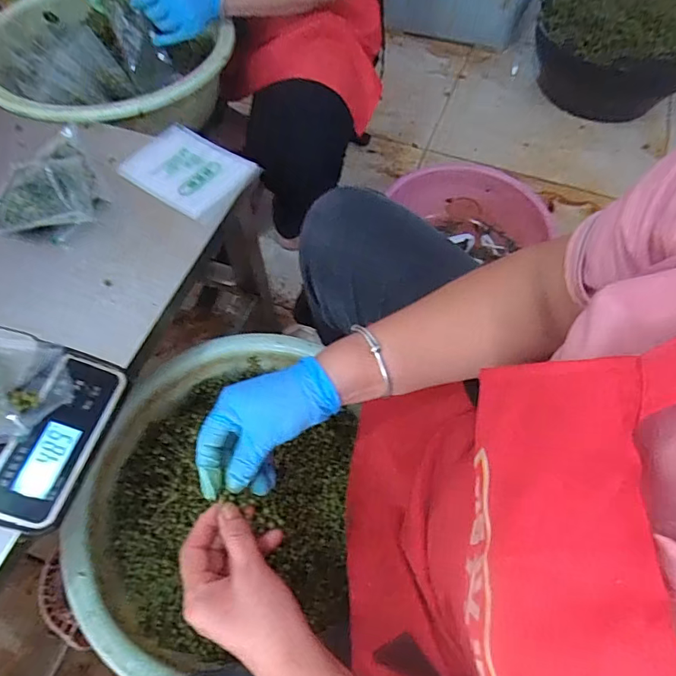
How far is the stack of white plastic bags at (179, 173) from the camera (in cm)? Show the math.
Endpoints: (117, 170), (259, 173)
Physical size ≈ 17.8 cm
Apparent size = sqrt((259 - 117)^2 + (173 - 170)^2) = 142 px
Focal length ≈ 480 px
Distance from the camera = focal length * physical size / apparent size = 480 * 17.8 / 142 = 60.2 cm
